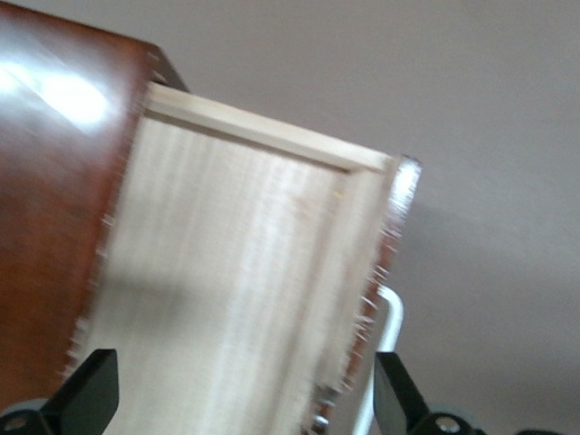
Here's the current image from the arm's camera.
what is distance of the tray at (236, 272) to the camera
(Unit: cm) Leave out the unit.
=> 31
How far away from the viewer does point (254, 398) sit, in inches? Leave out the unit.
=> 12
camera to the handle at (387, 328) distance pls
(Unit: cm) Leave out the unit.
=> 30
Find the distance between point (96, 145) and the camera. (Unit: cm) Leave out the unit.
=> 21
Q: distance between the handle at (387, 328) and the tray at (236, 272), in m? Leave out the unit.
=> 0.11
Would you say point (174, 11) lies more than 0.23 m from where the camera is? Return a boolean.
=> true
